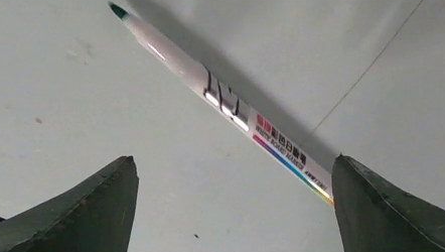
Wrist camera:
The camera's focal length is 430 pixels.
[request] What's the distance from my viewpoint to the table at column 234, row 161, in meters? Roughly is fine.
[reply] 0.19 meters
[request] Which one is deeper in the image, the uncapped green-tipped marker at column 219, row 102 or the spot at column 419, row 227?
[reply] The uncapped green-tipped marker at column 219, row 102
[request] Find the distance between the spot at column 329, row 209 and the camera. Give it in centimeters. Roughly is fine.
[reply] 21 centimeters
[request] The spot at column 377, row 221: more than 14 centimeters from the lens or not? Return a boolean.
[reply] False
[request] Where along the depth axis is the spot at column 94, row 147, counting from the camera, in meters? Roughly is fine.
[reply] 0.19 meters
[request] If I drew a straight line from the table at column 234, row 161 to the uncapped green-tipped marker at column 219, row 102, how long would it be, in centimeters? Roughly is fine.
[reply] 3 centimeters
